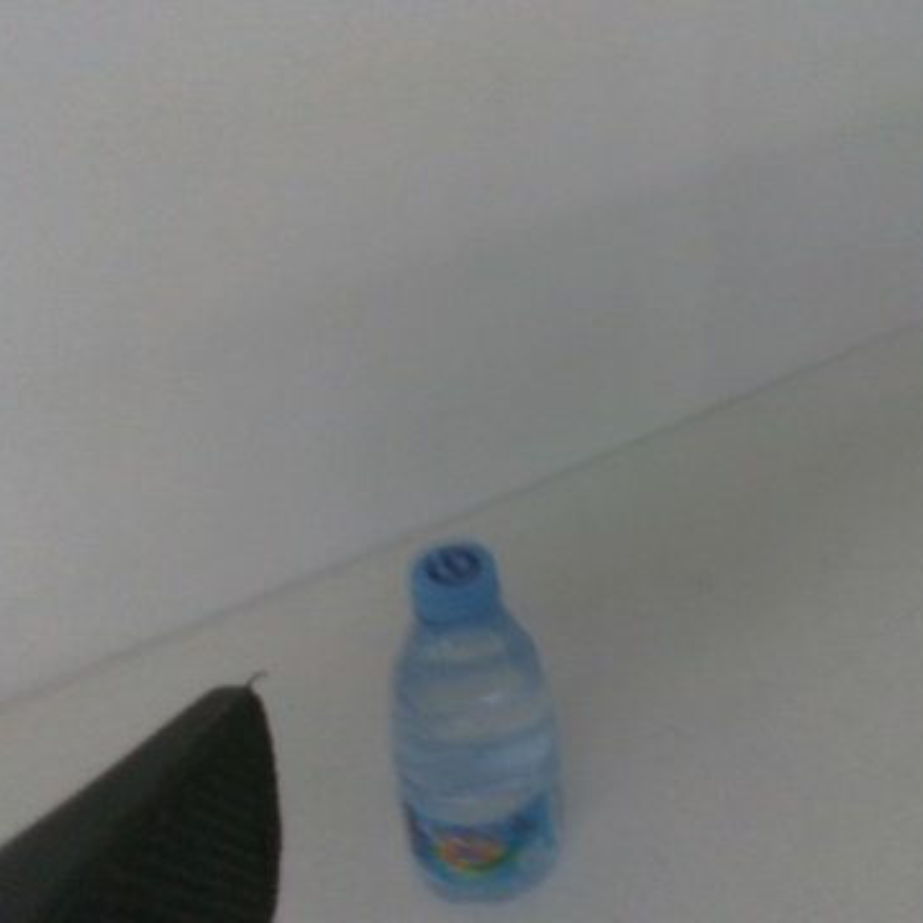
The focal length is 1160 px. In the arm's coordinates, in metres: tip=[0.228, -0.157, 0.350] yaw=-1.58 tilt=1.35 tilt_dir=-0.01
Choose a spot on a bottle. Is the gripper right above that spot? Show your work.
Bottle: pixel (475, 726)
Where the gripper would land: below the picture
Gap right in the picture: about -0.054 m
Gap up in the picture: about 0.218 m
Picture right, in the arm's axes = (cos(yaw), sin(yaw)) = (cos(-1.58), sin(-1.58)) = (-0.009, -1.000)
Picture up, in the arm's axes = (-sin(yaw), cos(yaw)) = (1.000, -0.009)
Move = gap right * picture right + gap up * picture up = -0.054 * (-0.009, -1.000) + 0.218 * (1.000, -0.009) = (0.218, 0.052) m
Target = tip + move = (0.228, -0.157) + (0.218, 0.052) = (0.446, -0.105) m
Distance to move = sqrt(0.218^2 + 0.052^2) = 0.224 m
Lined up (within 0.02 m)? 0.224 >= 0.02, so no
